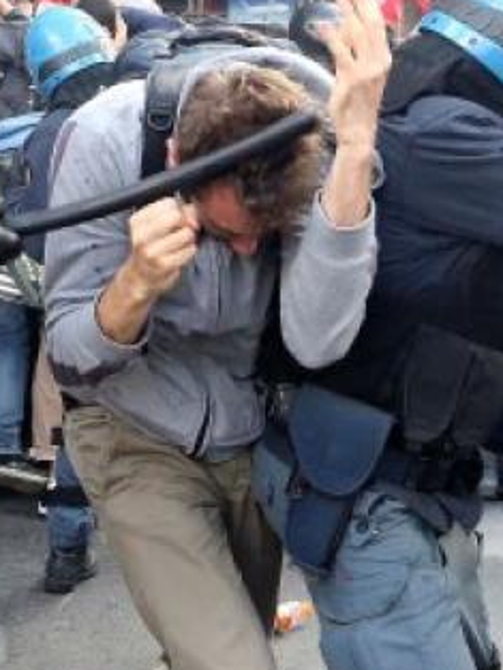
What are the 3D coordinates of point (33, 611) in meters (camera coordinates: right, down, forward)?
(-0.64, 0.80, 4.83)

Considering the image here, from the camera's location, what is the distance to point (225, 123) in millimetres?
2432

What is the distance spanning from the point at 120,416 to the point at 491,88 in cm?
83

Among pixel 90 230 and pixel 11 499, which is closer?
pixel 90 230

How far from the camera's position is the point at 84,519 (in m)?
4.97

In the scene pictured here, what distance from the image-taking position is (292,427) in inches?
104

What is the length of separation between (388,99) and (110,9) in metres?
4.34

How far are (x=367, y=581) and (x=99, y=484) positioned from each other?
52 cm

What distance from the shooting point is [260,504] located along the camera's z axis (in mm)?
2850

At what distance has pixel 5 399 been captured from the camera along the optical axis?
5.96m

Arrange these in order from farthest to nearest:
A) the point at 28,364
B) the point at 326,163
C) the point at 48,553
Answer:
the point at 28,364, the point at 48,553, the point at 326,163

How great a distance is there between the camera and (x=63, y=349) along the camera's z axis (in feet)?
8.61

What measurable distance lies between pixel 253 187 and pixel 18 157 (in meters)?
2.93

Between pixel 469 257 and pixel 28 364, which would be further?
pixel 28 364

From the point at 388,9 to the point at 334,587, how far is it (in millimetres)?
7123

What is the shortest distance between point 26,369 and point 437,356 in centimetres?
362

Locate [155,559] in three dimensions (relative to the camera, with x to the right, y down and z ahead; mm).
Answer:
(-158, 367, 2718)

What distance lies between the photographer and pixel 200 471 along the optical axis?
2.82 metres

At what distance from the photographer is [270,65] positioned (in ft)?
8.76

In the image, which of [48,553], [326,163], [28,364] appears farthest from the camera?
[28,364]

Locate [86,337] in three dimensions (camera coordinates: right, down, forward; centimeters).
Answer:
(-26, 0, 257)

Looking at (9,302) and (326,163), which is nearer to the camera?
(326,163)

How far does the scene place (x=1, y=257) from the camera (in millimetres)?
2757
